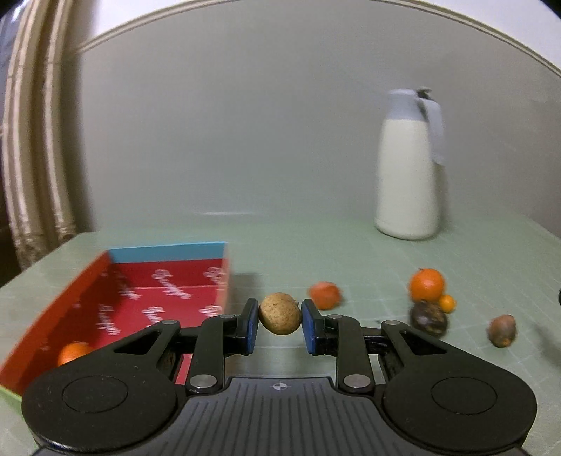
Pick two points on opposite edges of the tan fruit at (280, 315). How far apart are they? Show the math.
Actual size: about 2.3 cm
Edge pixels: (280, 292), (280, 335)
Apparent size = 335 - 292 = 43 px
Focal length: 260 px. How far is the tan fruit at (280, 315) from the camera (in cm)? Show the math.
Distance from the camera = focal length * actual size / apparent size = 260 * 2.3 / 43 = 13.9 cm
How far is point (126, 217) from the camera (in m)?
0.597
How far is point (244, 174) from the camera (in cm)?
54.3
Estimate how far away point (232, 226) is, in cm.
54.5
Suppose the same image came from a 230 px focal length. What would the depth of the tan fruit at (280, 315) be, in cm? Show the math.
Distance from the camera = focal length * actual size / apparent size = 230 * 2.3 / 43 = 12.3 cm
